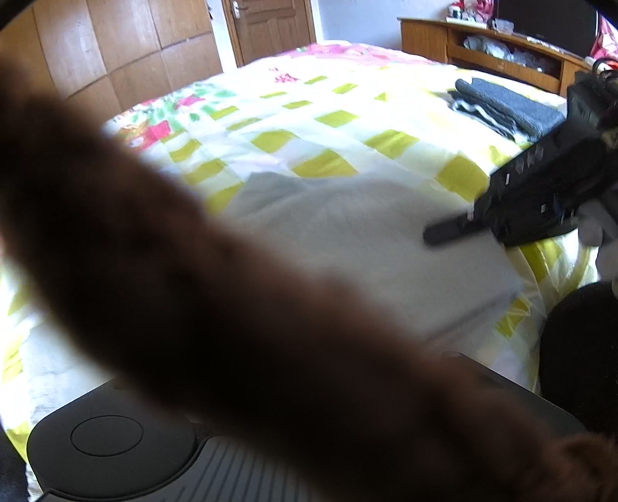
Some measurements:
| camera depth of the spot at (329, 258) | 18.5 centimeters |
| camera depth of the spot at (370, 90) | 46.2 centimeters |
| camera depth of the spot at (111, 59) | 126.7 centimeters |
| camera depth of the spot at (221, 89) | 66.1 centimeters |
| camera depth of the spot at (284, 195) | 22.9 centimeters |
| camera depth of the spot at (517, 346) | 16.4 centimeters |
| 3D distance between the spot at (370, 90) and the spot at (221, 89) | 44.0 centimeters |
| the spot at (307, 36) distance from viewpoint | 238.1 centimeters |
